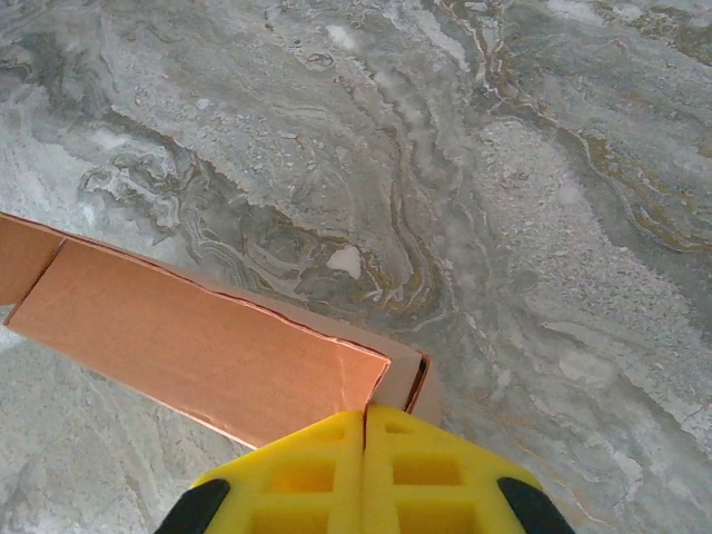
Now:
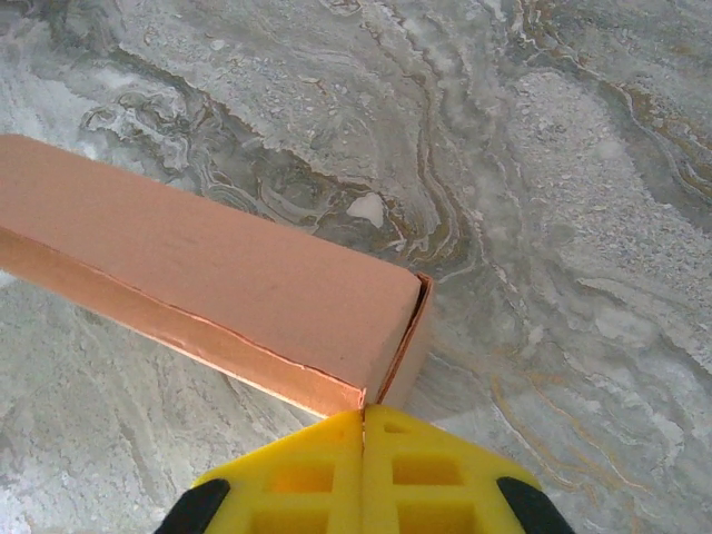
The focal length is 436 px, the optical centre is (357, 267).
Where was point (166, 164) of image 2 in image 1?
[159, 222]
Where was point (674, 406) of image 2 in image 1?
[633, 444]
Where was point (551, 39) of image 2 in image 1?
[512, 88]
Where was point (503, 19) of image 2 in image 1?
[467, 69]
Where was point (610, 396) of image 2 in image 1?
[574, 436]
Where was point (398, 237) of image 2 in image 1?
[375, 288]
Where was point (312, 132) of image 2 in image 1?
[292, 187]
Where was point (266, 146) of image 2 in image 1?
[250, 202]
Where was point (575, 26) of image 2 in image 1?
[534, 74]
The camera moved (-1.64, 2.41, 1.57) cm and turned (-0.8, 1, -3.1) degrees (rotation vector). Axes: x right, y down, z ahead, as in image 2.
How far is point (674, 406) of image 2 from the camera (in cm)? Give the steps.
In image 1: (633, 444)
Lens distortion: small
Corrected for the turn = (633, 444) rotated by (0.8, -1, 3.1) degrees = (611, 449)
Parallax in x = 611 - 674 = -63 px
Pixels from centre = 611 - 357 = 254 px
Depth = (focal length * move right - pixels from centre * move ahead) / parallax = (436 * (-1.64) - 254 * 1.57) / (-63) = (-715.04 - 398.78) / (-63) = -1113.82 / (-63) = 17.7 cm
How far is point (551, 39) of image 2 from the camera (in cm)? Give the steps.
In image 1: (512, 88)
Lens distortion: small
Corrected for the turn = (512, 88) rotated by (0.8, -1, 3.1) degrees = (514, 90)
Parallax in y = 90 - 39 = 51 px
Pixels from centre = 90 - 267 = -177 px
Depth = (focal length * move down - pixels from centre * move ahead) / parallax = (436 * 2.41 - (-177) * 1.57) / 51 = (1050.76 - (-277.89)) / 51 = 1328.65 / 51 = 26.1 cm
